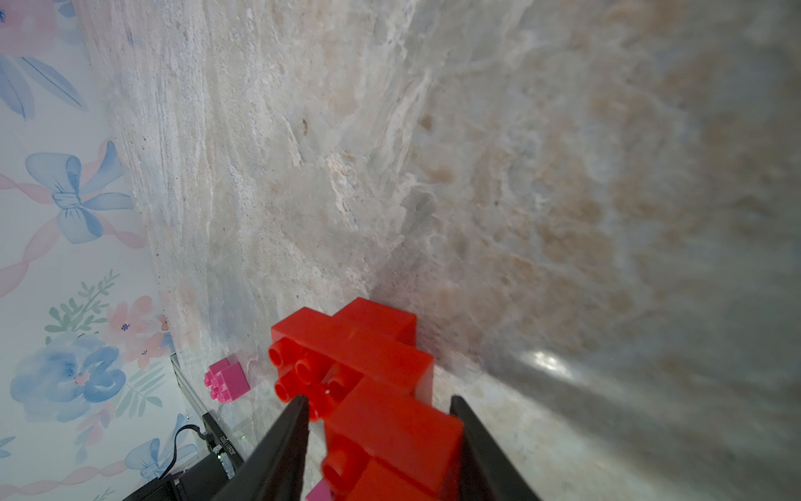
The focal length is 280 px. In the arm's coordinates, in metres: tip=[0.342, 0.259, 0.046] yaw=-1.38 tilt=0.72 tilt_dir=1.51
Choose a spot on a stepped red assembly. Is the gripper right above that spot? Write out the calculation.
Stepped red assembly: pixel (369, 346)
Where the gripper would land: (435, 360)
Offset right in the image ≈ -0.010 m
Offset up in the image ≈ 0.019 m
Image right, in the arm's axes = (cos(yaw), sin(yaw)) = (cos(-1.38), sin(-1.38)) = (0.190, -0.982)
Image up, in the arm's axes = (-sin(yaw), cos(yaw)) = (0.982, 0.190)
Move = offset right × image right + offset up × image up = -0.010 × (0.190, -0.982) + 0.019 × (0.982, 0.190) = (0.017, 0.013) m
Goal = tip + move = (0.342, 0.259) + (0.017, 0.013) = (0.359, 0.272) m
Length of the move = √(0.017² + 0.013²) = 0.021 m
Lined up (within 0.02 m)? 0.021 ≥ 0.02, so no
